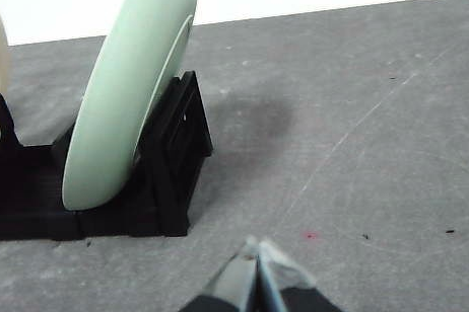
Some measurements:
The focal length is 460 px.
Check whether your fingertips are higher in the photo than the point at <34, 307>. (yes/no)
Yes.
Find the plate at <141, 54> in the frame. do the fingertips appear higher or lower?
In the frame, the fingertips appear lower than the plate at <141, 54>.
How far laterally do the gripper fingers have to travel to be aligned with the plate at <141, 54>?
It's 0.063 m left.
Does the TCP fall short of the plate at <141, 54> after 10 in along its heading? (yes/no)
No.
